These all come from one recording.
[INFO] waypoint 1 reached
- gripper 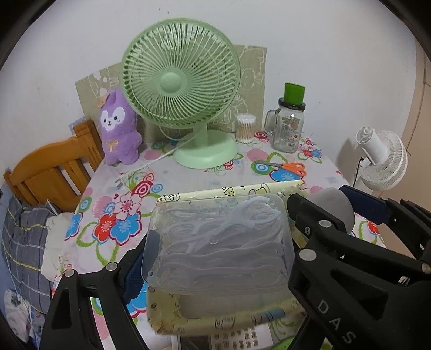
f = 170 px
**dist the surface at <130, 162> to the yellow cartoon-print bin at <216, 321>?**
439 millimeters

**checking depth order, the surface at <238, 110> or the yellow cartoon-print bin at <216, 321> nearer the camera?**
the yellow cartoon-print bin at <216, 321>

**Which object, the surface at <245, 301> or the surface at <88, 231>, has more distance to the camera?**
the surface at <88, 231>

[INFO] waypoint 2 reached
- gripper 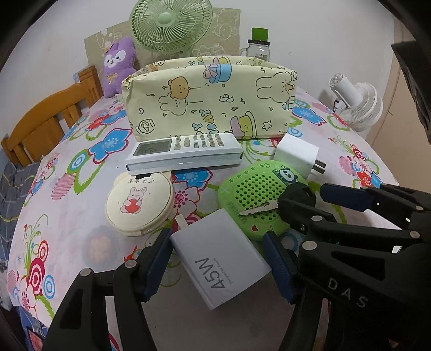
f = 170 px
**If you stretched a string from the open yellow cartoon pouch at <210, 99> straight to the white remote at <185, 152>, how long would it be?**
62 millimeters

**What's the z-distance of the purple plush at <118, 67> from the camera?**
354 millimeters

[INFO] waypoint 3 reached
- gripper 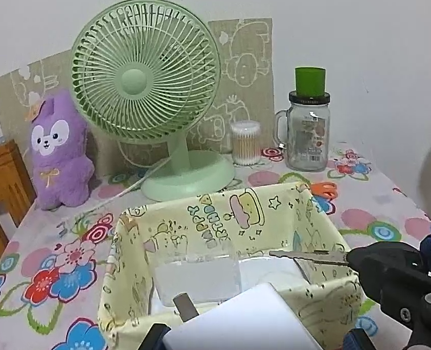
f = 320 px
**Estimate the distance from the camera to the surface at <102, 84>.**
396 millimeters

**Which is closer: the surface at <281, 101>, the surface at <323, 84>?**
the surface at <323, 84>

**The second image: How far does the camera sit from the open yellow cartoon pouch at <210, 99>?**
154 millimeters

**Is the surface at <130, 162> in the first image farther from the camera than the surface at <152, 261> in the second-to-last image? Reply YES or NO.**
YES

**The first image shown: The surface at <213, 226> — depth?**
93 millimeters

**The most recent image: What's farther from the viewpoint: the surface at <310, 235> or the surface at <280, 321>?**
the surface at <310, 235>

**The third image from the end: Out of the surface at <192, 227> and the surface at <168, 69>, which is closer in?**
the surface at <192, 227>

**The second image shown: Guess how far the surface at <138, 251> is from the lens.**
120 millimeters

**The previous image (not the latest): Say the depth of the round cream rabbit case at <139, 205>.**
137 millimeters

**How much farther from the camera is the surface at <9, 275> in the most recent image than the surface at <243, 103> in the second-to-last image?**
240 millimeters

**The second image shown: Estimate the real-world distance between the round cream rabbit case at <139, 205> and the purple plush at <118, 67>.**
521 millimeters

